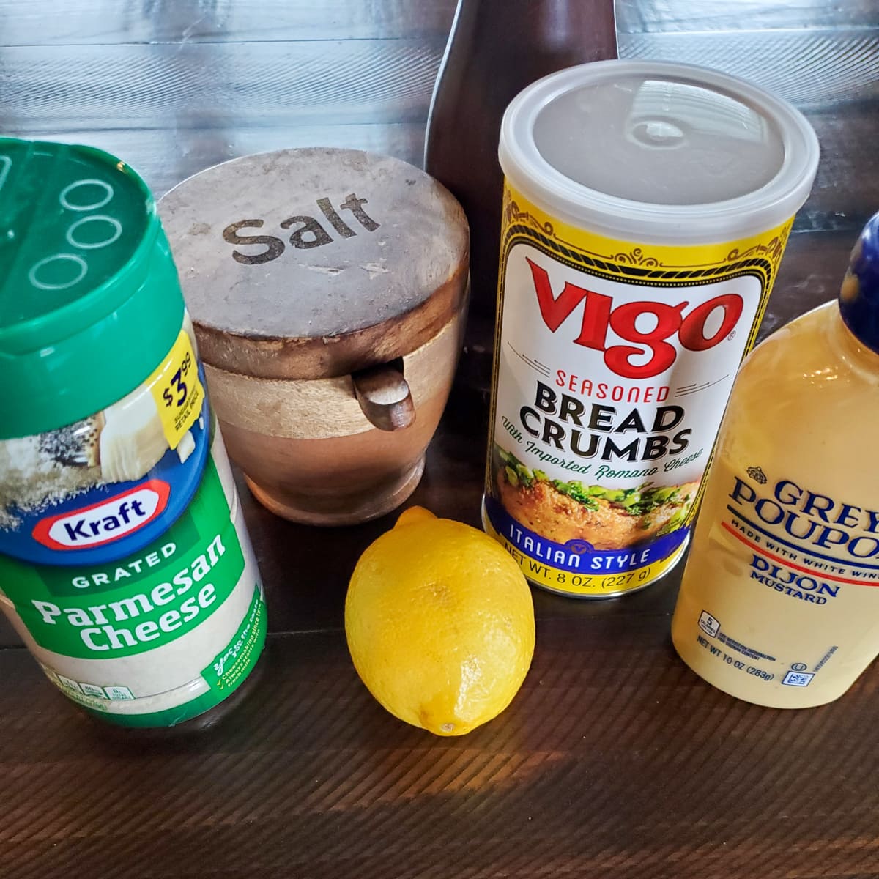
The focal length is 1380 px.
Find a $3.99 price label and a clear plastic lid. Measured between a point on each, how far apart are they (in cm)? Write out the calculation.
$3.99 price label: pixel (177, 390), depth ≈ 33.7 cm
Clear plastic lid: pixel (658, 150), depth ≈ 36.2 cm
Gap across the image ≈ 13.7 cm
Depth gap = 36.2 − 33.7 = 2.5 cm
Straight-line distance = √(gap across the image² + depth gap²) = √(13.7² + 2.5²) = 13.9 cm
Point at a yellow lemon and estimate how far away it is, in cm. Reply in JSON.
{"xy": [439, 623], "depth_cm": 38.4}
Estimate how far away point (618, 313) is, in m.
0.36
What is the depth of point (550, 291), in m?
0.37
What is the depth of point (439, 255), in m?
0.41
